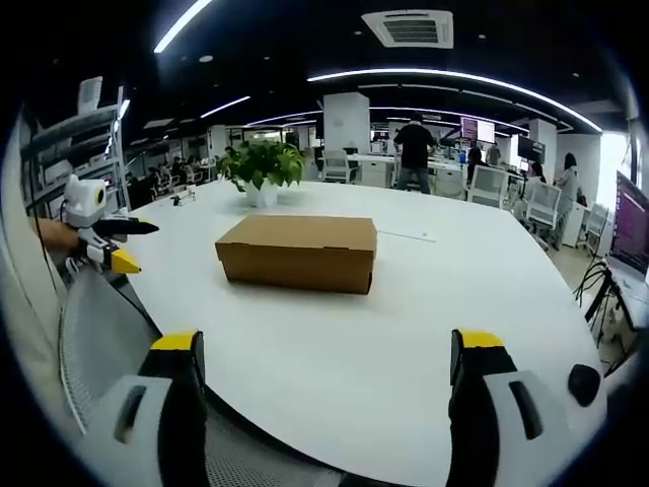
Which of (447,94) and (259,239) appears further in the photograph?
(447,94)

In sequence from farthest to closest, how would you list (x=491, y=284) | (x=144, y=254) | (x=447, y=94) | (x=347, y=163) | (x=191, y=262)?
1. (x=447, y=94)
2. (x=347, y=163)
3. (x=144, y=254)
4. (x=191, y=262)
5. (x=491, y=284)

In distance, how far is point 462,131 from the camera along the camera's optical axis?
2.432 metres

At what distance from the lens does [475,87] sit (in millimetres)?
2983

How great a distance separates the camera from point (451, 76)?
111.27 inches

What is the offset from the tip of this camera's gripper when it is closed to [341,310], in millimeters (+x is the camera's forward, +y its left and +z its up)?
(210, -15, -62)

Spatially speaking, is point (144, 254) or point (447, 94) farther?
point (447, 94)

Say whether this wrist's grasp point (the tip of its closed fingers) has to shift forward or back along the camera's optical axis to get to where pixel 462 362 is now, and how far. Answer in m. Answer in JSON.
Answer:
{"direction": "back", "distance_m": 0.063}

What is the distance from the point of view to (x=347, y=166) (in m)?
3.404

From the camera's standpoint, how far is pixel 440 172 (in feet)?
8.633

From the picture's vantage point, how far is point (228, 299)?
0.361 m

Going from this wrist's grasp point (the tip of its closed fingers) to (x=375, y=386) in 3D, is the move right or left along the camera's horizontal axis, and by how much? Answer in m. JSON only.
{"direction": "right", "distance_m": 0.050}

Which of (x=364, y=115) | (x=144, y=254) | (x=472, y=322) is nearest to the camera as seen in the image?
(x=472, y=322)

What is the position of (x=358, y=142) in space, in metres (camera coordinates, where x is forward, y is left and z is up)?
(5.405, -0.914, 2.671)

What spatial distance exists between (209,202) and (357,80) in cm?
493.1

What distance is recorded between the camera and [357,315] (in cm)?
32.6

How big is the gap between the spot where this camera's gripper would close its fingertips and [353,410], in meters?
0.147

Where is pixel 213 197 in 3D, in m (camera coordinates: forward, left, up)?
(1.179, 0.692, 0.263)

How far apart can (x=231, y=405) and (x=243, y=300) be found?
20.5 centimetres

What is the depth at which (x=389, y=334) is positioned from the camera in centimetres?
28.4

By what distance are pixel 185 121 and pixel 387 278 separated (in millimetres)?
7303

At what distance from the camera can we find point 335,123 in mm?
5352

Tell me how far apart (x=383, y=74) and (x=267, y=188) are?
4654 millimetres

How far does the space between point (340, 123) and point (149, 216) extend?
18.251ft

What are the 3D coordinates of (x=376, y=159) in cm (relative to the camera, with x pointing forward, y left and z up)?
(312.2, -80.7, 125.3)

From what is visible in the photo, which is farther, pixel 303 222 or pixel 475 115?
pixel 475 115

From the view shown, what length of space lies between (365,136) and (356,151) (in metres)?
0.572
